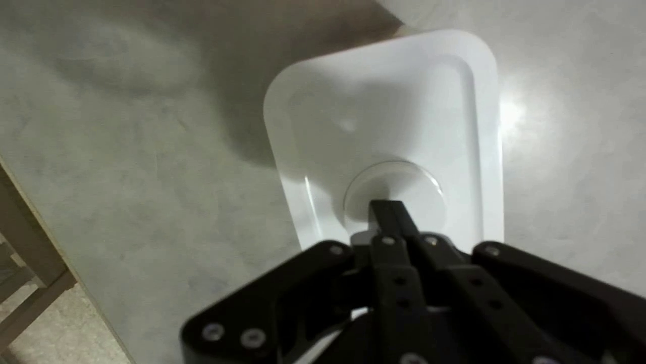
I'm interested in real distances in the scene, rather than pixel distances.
Report the point-to-point distance between point x=460, y=60 and point x=197, y=150. 28.1 cm
please estimate depth for point x=138, y=186 38.9 cm
What is the depth value of point x=626, y=59? 29.9 cm
At what distance from the camera does point x=582, y=186 appear? 35.2 cm
Depth of point x=460, y=60 from the viewer? 15.3 cm
